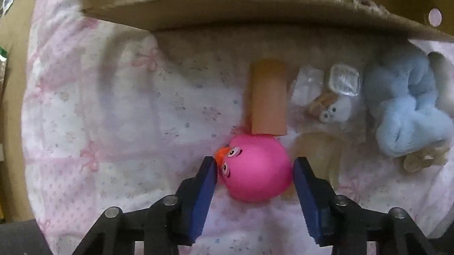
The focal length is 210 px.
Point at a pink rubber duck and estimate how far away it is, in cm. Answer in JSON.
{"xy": [256, 165], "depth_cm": 10.5}
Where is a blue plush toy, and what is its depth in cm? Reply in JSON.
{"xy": [400, 86], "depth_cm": 12.1}
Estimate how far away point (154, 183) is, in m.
0.117
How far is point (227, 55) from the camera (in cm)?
13.6
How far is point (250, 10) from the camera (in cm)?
9.2
